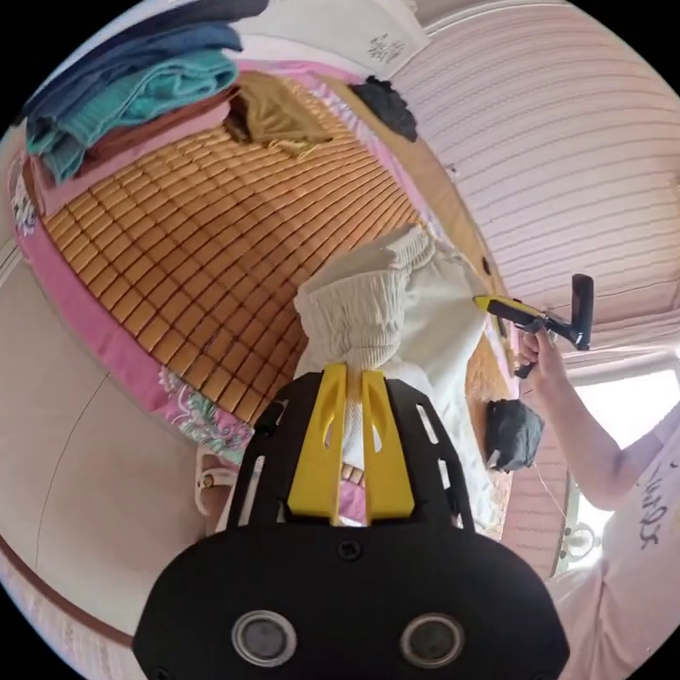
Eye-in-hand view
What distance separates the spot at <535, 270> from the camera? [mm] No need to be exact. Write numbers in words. One thousand four hundred seventy-three millimetres
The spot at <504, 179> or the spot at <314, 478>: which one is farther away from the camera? The spot at <504, 179>
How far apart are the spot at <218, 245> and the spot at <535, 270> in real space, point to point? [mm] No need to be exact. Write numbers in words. Two thousand one hundred fifty-four millimetres
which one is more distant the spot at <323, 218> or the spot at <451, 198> The spot at <451, 198>
